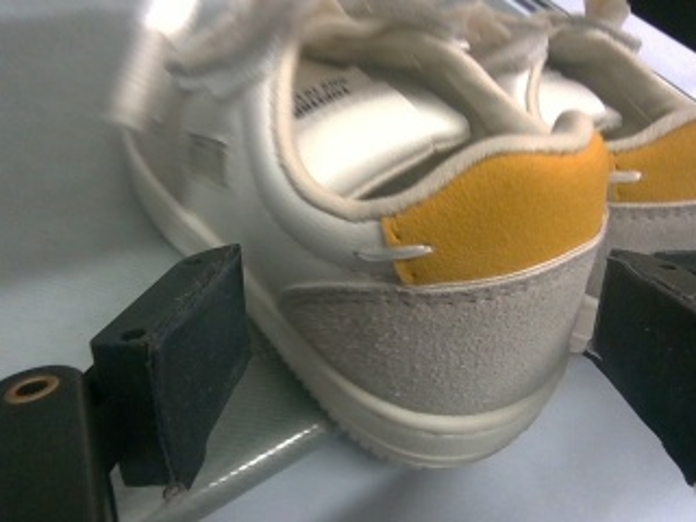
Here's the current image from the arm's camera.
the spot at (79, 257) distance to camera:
0.134 m
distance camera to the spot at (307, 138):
0.101 m
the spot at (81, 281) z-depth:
0.129 m
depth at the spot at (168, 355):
0.069 m
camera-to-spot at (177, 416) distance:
0.072 m
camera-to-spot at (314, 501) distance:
0.107 m
